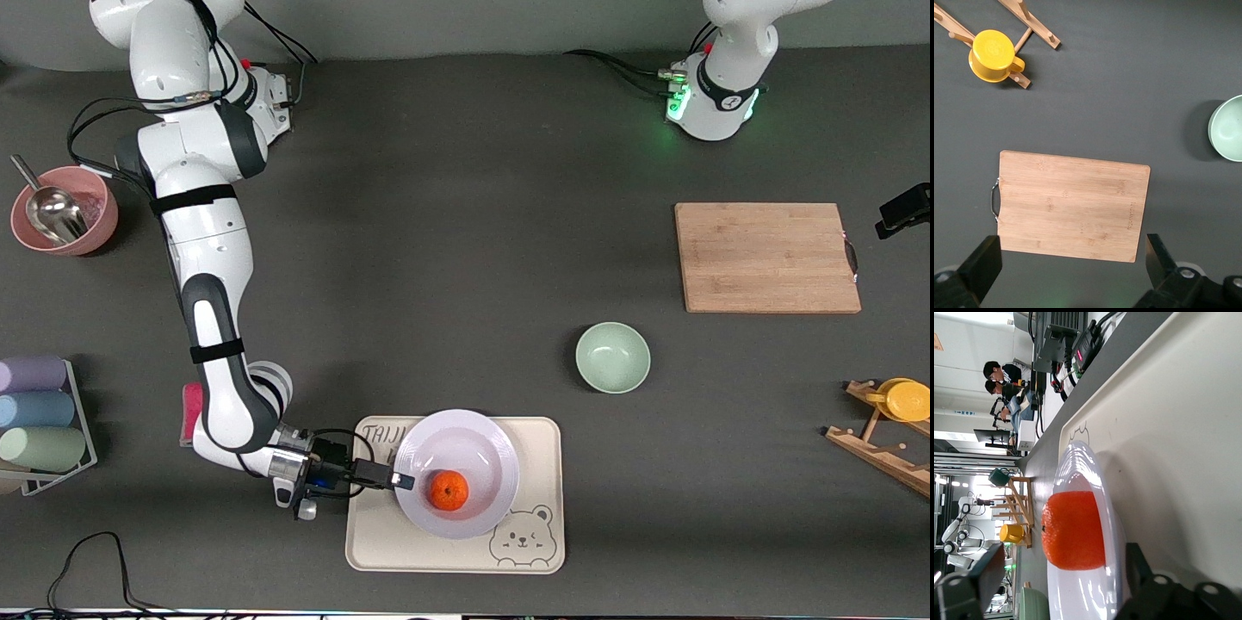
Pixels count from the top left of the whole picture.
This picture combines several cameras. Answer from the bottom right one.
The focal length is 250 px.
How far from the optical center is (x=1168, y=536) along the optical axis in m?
0.147

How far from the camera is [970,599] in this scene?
90 mm

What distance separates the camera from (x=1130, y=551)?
0.141 metres

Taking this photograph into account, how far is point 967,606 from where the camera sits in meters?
0.085

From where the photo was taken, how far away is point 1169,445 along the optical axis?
5.95 inches

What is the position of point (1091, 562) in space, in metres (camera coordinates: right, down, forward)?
(0.003, 0.075, 0.193)

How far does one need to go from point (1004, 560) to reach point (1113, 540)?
0.072 meters

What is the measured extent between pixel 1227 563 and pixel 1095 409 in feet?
0.686

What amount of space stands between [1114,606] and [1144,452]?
10.0cm

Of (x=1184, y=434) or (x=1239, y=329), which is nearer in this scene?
(x=1239, y=329)

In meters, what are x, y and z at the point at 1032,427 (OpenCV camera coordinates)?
(-0.241, -0.166, 1.070)

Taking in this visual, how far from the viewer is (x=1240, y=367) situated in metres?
0.109

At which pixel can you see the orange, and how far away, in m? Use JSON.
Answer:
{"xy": [1072, 530], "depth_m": 0.187}

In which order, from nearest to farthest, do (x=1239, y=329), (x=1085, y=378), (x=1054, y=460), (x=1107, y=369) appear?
(x=1239, y=329)
(x=1107, y=369)
(x=1085, y=378)
(x=1054, y=460)

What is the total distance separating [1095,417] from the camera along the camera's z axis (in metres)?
0.279

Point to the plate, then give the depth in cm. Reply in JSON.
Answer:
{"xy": [1074, 462], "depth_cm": 23.6}

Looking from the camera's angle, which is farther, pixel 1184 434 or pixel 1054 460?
pixel 1054 460

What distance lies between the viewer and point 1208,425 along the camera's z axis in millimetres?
124

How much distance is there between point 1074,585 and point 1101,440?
0.167 meters
